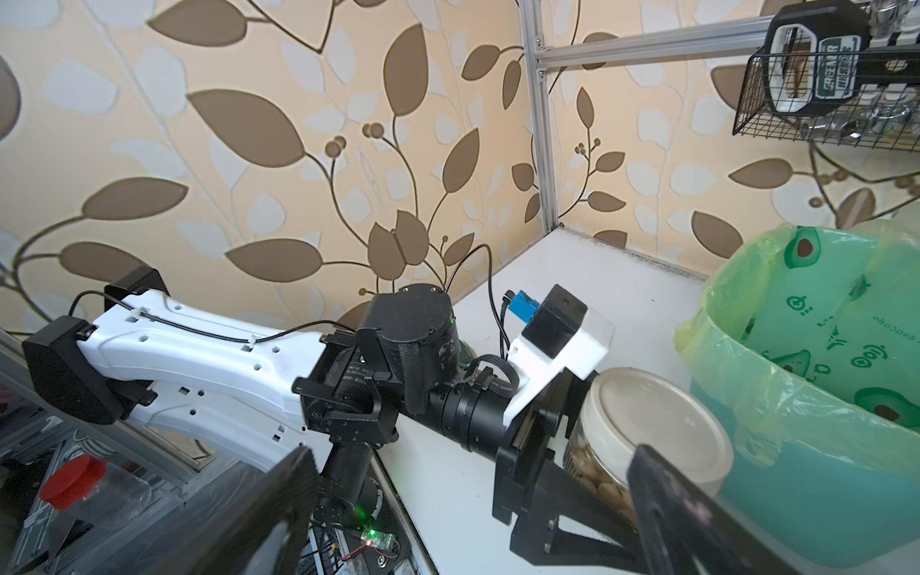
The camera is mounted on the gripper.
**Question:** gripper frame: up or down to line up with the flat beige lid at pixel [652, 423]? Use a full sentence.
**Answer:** In the gripper's own frame, the vertical direction toward the flat beige lid at pixel [652, 423] is down.

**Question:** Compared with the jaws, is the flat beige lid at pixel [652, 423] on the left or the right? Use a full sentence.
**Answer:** Horizontally, the flat beige lid at pixel [652, 423] is offset from the gripper to the right.

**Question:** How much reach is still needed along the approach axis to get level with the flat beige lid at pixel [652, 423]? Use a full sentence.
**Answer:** The fingertips would draw even with the flat beige lid at pixel [652, 423] after a forward move of 7.6 cm.

